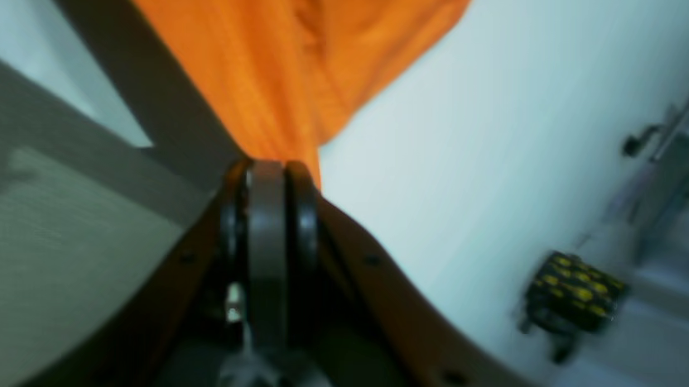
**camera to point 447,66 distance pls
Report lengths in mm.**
284

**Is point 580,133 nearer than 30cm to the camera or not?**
nope

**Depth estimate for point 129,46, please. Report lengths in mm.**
127

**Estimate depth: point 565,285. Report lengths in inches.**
25.2

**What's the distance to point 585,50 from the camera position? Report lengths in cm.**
43.1

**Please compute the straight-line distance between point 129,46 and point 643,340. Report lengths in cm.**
184.3

